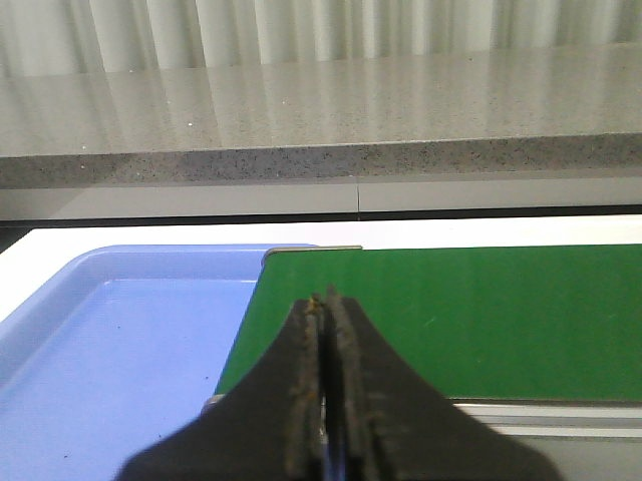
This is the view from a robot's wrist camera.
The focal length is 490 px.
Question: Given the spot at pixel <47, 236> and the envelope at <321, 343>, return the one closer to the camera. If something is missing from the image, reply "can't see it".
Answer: can't see it

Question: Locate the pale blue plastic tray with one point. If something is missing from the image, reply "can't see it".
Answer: <111, 351>

